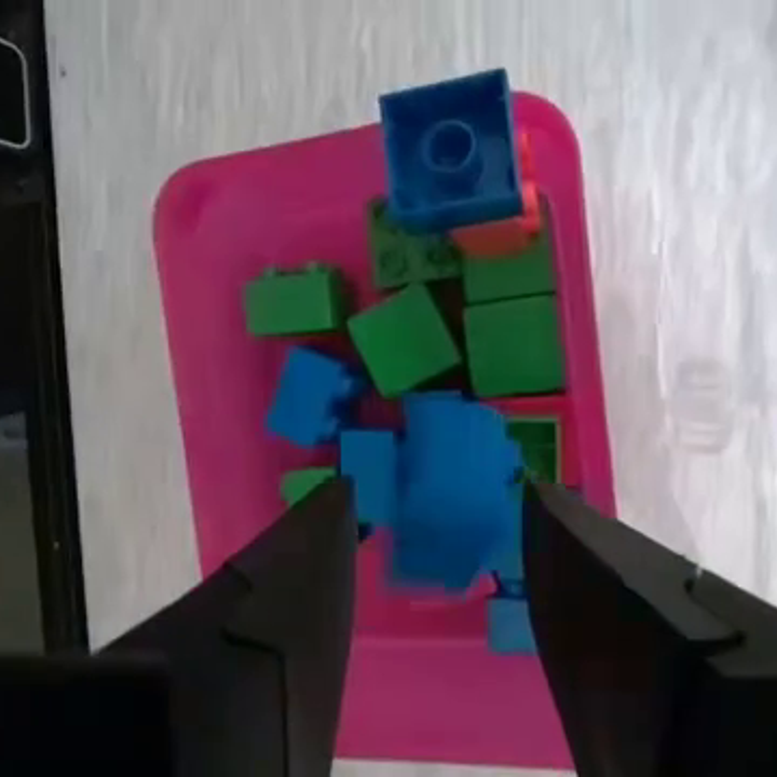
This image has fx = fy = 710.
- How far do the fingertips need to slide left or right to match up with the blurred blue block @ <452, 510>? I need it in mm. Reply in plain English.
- I need to move sideways to line up with the blurred blue block @ <452, 510>, and the move is 13 mm right.
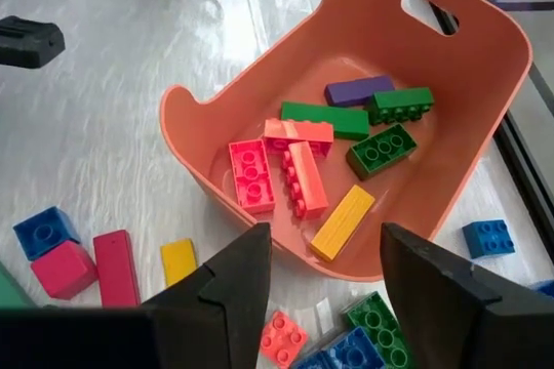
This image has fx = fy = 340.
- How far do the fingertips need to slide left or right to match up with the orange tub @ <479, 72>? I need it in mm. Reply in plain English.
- I need to move sideways to line up with the orange tub @ <479, 72>, and the move is 159 mm right.
